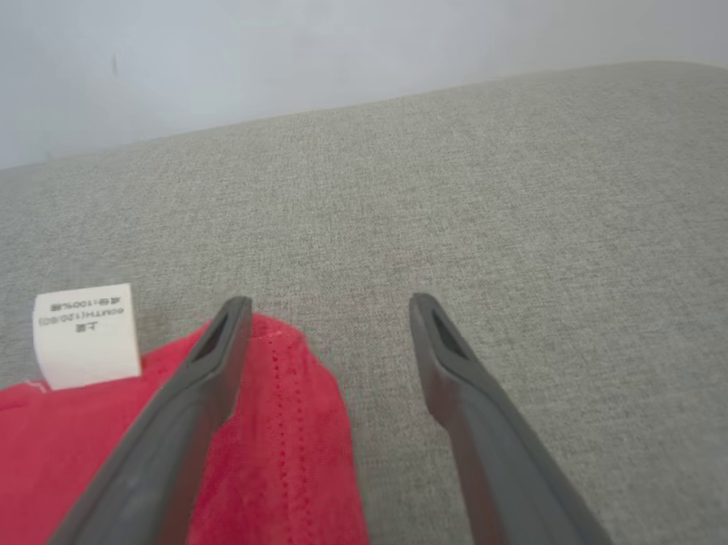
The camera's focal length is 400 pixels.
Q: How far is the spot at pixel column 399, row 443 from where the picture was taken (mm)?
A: about 112 millimeters
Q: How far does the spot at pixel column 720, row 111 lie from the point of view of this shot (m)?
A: about 0.229 meters
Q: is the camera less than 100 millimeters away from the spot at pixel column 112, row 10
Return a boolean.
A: false
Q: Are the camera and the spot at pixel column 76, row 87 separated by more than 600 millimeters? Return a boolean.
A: false
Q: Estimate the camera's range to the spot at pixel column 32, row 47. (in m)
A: about 0.333 meters
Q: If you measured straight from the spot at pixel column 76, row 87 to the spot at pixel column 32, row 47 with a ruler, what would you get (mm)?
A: about 43 millimeters
